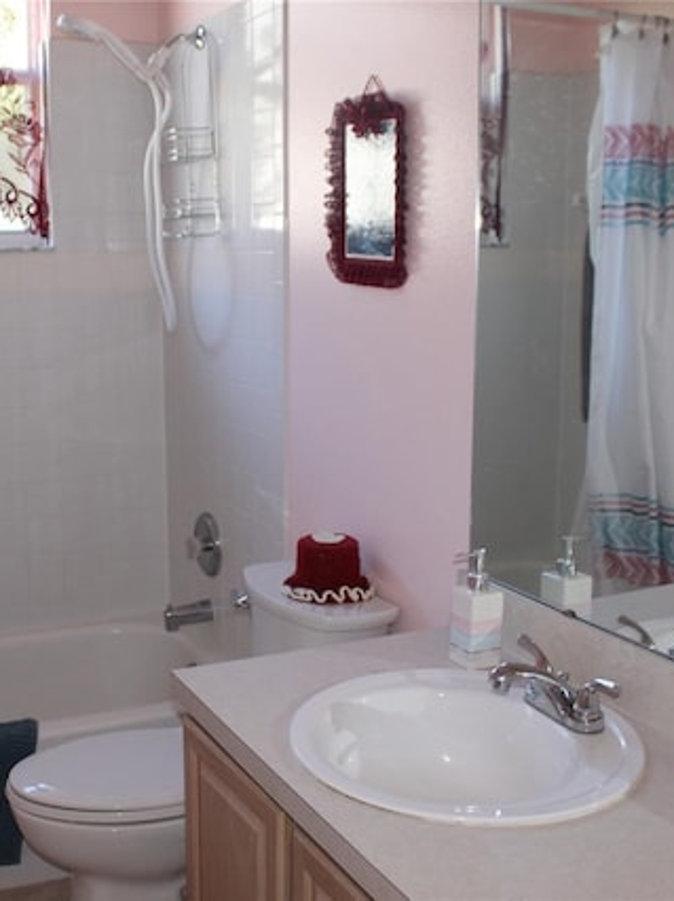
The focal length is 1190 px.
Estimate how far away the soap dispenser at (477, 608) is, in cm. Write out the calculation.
Endpoints: (481, 547), (473, 668)
Real size ≈ 17.6 cm
Size in pixels = √((481 - 473)² + (668 - 547)²) = 121 px
Depth = focal length · real size / size in pixels = 1190 · 17.6 / 121 = 173.1 cm
